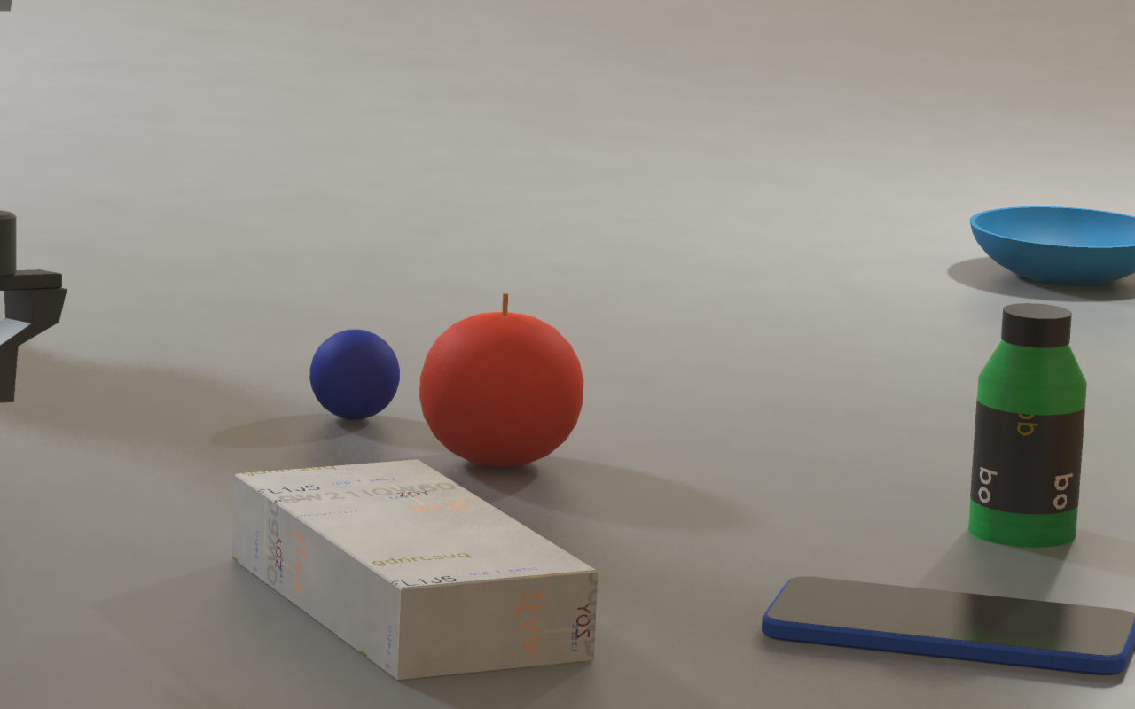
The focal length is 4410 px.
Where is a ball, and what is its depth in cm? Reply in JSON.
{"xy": [355, 374], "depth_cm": 206.9}
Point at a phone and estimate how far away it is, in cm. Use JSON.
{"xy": [951, 625], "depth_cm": 177.7}
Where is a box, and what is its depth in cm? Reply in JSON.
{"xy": [414, 569], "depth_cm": 171.7}
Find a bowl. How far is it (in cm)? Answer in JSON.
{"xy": [1059, 243], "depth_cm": 251.5}
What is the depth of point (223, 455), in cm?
201.9
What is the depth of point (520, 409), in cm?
198.4
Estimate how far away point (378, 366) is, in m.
2.073
